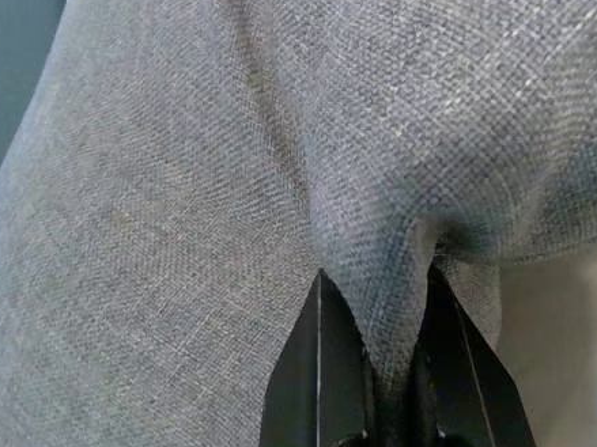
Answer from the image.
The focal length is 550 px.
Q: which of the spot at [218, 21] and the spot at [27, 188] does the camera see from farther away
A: The spot at [27, 188] is farther.
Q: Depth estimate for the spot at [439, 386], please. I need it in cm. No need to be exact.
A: The depth is 7 cm.
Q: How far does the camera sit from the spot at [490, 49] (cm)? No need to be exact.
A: Roughly 6 cm.
